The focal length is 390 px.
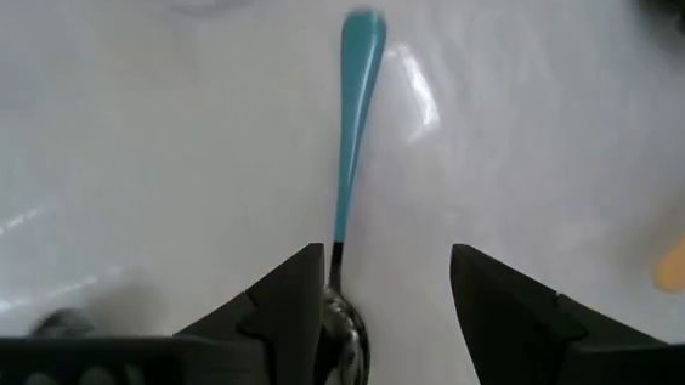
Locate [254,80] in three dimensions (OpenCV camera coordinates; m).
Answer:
(-0.045, -0.057, 0.201)

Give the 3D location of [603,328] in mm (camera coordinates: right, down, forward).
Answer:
(41, 22, 61)

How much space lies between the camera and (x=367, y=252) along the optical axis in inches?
7.79

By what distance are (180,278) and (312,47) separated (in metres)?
0.136

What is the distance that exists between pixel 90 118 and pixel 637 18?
0.923 ft

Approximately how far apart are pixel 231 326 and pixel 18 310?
0.215m

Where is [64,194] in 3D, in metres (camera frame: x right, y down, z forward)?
(-0.145, 0.001, 0.207)

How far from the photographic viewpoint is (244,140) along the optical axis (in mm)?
201

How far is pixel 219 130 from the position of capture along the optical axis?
20.2cm

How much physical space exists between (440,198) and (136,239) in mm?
157

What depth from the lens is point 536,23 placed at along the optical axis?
7.59 inches

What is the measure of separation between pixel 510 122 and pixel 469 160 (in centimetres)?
2.8

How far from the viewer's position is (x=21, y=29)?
0.207m

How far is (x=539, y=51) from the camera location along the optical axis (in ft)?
0.632

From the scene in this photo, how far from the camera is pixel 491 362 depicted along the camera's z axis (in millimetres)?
81

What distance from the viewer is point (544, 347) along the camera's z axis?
6.2 cm

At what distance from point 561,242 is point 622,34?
0.107 metres

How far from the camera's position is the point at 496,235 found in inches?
7.65
